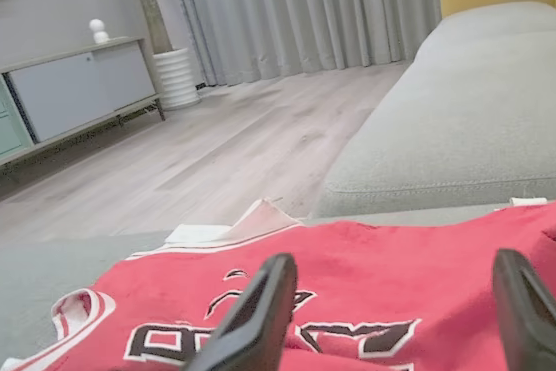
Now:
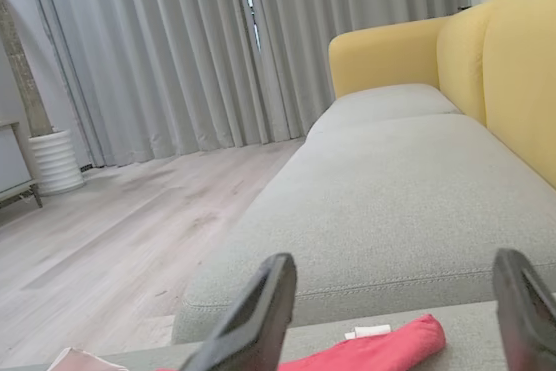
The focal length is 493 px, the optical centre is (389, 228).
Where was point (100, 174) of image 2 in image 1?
[213, 92]
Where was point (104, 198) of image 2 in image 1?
[219, 114]
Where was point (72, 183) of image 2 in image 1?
[189, 99]
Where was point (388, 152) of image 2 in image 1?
[509, 64]
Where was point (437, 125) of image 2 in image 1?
out of view
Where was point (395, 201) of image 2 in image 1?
[524, 107]
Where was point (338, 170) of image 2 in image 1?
[459, 80]
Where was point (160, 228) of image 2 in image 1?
[272, 142]
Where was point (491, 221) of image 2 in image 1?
out of view
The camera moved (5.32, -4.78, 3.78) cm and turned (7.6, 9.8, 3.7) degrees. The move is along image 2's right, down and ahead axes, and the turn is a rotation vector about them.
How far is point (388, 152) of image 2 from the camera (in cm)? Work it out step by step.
Same point in image 1: (509, 64)
Lens distortion: small
Without the rotation = (509, 64) rotated by (-7.6, -9.8, -3.7) degrees = (412, 133)
Parallax in x = 412 - 388 = 24 px
Pixels from centre = 412 - 389 = 23 px
Depth = (focal length * move right - pixels from centre * move ahead) / parallax = (493 * 5.32 - 23 * 3.78) / 24 = (2622.76 - 86.94) / 24 = 2535.82 / 24 = 105.7 cm
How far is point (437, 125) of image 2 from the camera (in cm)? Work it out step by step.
Same point in image 1: out of view, so can't triangulate
Depth: about 132.8 cm
